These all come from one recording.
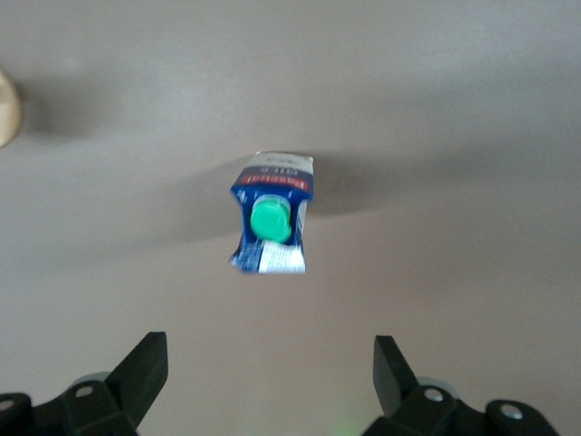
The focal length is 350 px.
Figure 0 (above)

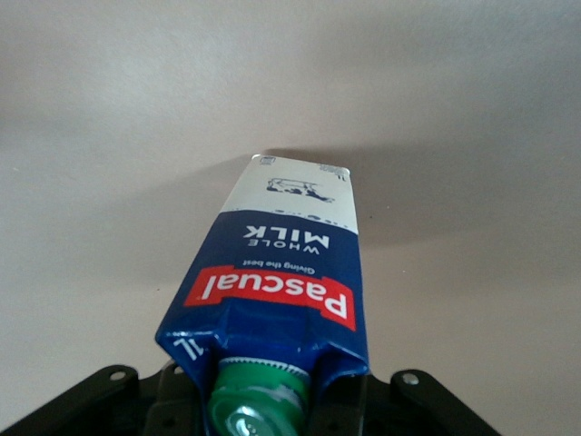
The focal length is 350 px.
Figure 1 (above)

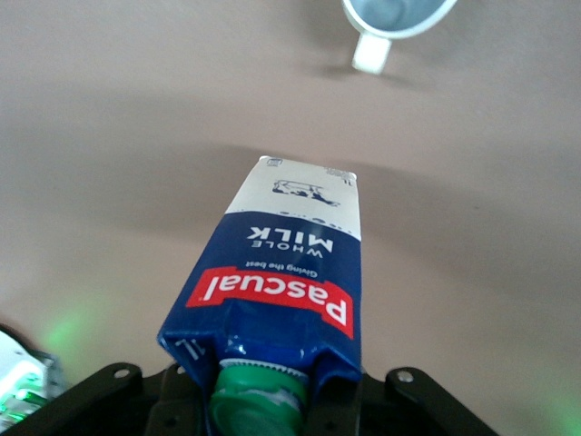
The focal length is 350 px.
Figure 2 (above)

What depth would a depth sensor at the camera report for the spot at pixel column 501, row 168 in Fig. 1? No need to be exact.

Roughly 11 inches.

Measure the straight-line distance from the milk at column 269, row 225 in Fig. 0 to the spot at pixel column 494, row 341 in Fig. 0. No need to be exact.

Just about 19 inches.

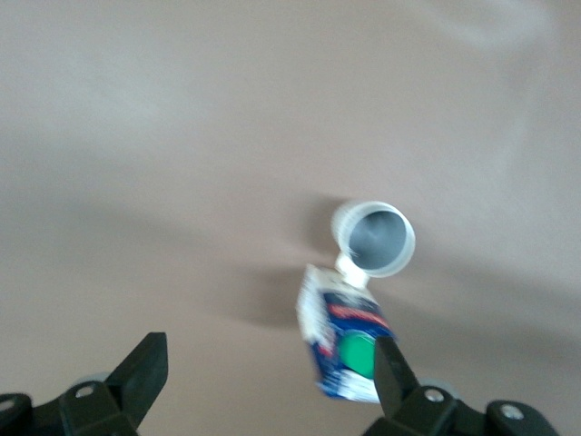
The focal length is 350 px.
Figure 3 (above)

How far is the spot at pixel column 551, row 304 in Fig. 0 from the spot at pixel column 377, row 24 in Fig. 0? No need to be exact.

Around 19 inches.

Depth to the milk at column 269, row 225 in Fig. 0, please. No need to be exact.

It's about 11 inches away.

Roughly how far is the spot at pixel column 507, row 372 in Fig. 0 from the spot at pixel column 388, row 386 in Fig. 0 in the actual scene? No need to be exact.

It's about 23 inches.

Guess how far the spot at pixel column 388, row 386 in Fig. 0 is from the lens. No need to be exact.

Approximately 5 inches.

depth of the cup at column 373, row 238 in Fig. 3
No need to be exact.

It's about 20 inches away.

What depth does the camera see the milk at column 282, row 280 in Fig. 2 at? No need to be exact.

I'd say 5 inches.

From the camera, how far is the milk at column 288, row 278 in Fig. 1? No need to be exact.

5 inches, roughly.

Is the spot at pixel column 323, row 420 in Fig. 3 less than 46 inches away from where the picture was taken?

Yes.

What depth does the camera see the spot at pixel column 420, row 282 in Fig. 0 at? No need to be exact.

Roughly 20 inches from the viewpoint.

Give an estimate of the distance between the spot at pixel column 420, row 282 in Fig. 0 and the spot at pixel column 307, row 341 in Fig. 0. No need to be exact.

It's about 8 inches.

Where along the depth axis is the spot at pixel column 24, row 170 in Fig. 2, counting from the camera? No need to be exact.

The camera is 17 inches from the spot at pixel column 24, row 170 in Fig. 2.

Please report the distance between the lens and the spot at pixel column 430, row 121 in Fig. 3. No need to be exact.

Somewhere near 19 inches.

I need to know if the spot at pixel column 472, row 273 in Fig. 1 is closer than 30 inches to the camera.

Yes.

